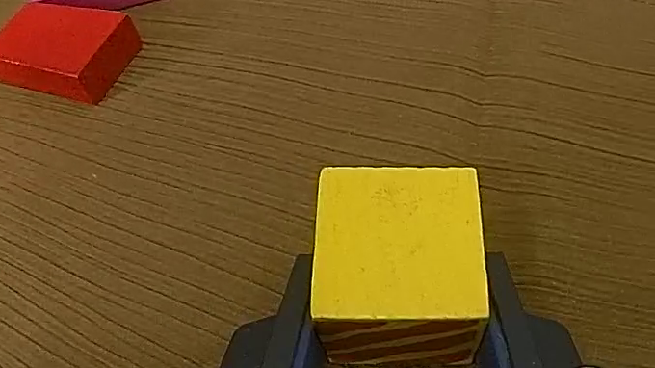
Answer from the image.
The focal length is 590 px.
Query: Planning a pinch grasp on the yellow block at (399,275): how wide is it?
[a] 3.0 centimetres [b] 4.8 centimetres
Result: a
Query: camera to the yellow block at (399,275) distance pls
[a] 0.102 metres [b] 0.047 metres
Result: a
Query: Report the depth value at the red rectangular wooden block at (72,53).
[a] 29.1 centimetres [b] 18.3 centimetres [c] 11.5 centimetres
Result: b
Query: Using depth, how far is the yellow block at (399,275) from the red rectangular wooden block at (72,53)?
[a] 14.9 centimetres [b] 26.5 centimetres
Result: a
